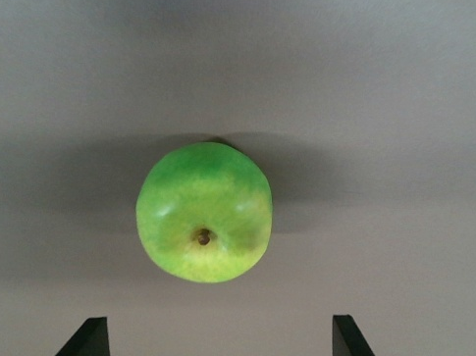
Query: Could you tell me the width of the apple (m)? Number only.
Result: 0.079
